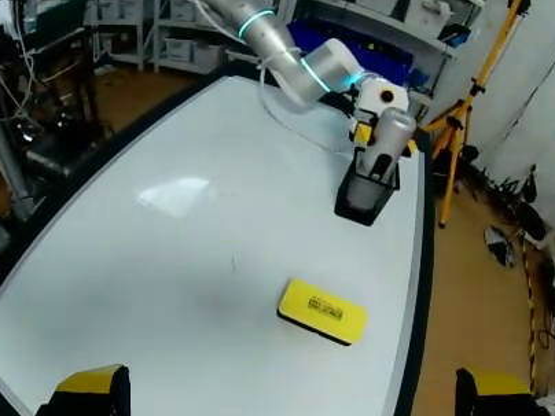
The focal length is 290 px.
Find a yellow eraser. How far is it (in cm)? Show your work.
Position in the image: (315, 309)
Endpoints: (283, 295), (363, 330)
Size in pixels = √((363 − 283)² + (330 − 295)²) = 87 px
Real size ≈ 11.1 cm
Depth = focal length × real size / size in pixels = 290 × 11.1 / 87 = 37.0 cm
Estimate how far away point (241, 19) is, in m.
0.445
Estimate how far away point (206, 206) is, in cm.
43.7
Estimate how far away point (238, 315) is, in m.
0.353
